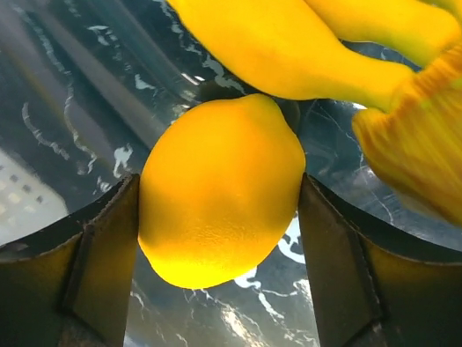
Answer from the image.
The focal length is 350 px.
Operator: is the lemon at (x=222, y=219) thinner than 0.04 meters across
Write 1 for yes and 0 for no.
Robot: 0
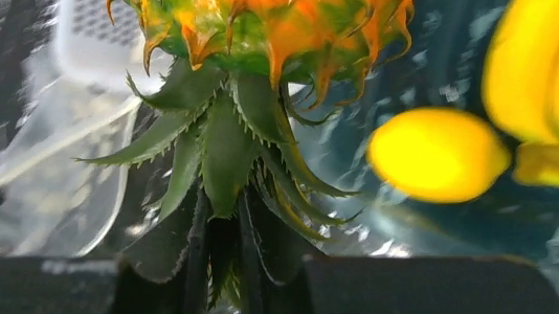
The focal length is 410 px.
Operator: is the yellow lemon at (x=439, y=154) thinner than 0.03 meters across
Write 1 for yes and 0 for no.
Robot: 0
